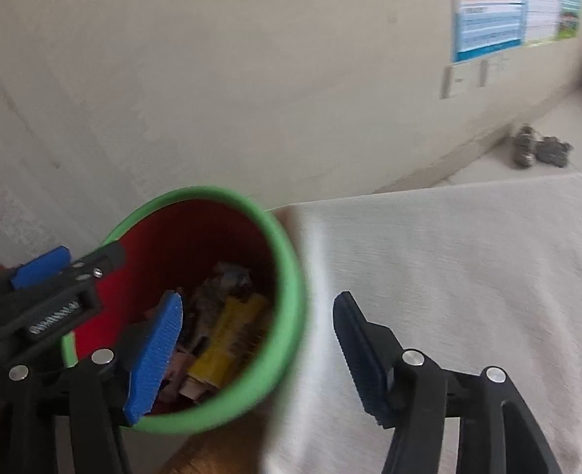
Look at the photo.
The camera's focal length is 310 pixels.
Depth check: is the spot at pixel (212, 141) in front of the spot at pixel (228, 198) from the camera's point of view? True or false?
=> False.
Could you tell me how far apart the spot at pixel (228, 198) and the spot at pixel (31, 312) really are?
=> About 20.9 cm.
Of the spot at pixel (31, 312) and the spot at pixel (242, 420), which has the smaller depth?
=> The spot at pixel (31, 312).
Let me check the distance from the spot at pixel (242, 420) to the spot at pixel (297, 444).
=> About 5.0 cm.
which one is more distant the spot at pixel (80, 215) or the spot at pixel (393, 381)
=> The spot at pixel (80, 215).
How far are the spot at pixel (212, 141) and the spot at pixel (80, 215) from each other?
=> About 25.5 cm.
